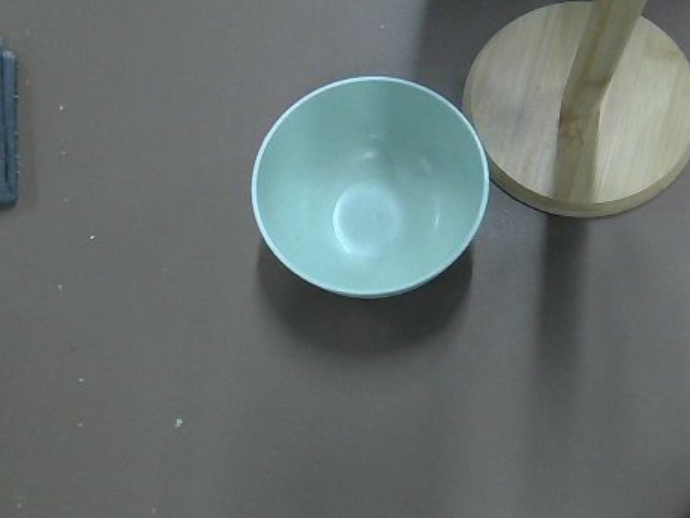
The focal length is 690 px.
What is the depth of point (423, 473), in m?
0.401
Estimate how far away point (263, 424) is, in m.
0.414
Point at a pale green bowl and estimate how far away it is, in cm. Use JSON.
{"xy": [369, 179], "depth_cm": 43.6}
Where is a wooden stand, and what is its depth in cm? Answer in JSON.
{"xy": [582, 102], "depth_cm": 42.1}
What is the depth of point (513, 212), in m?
0.438
